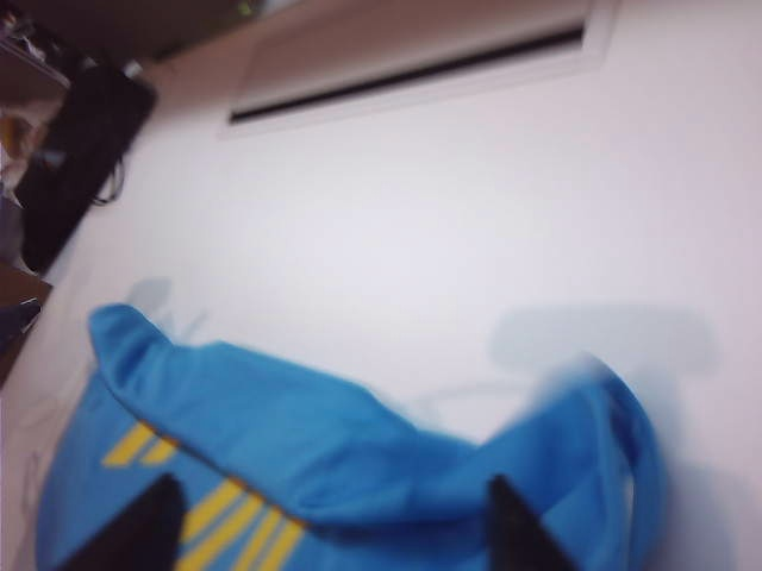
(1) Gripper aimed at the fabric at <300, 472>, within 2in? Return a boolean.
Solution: false
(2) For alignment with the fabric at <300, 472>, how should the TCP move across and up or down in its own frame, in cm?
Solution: It's 3.5cm to the left and 13.0cm down in the gripper's frame.
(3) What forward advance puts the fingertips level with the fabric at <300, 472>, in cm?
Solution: I'd say 11.0cm.
